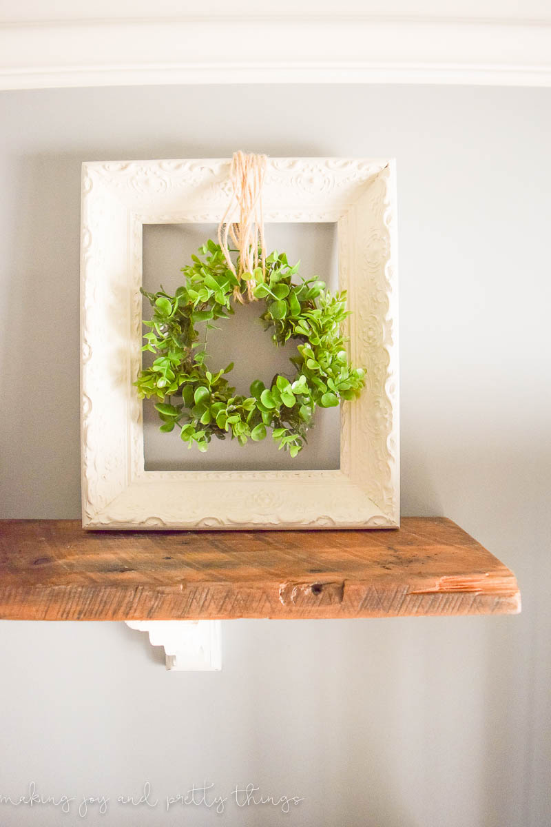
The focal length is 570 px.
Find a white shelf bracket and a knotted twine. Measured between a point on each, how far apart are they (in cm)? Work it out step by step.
White shelf bracket: at (186, 642), depth ≈ 49.3 cm
Knotted twine: at (246, 222), depth ≈ 47.1 cm
Difference across the image ≈ 36.2 cm
Depth difference = 49.3 - 47.1 = 2.2 cm
Distance = √(difference across the image² + depth difference²) = √(36.2² + 2.2²) = 36.3 cm
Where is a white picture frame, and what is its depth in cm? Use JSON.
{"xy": [120, 346], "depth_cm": 49.0}
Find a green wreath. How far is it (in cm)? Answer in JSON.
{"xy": [212, 389], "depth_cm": 48.3}
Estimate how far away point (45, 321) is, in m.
0.521
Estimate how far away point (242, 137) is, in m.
0.516
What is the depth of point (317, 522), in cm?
47.2
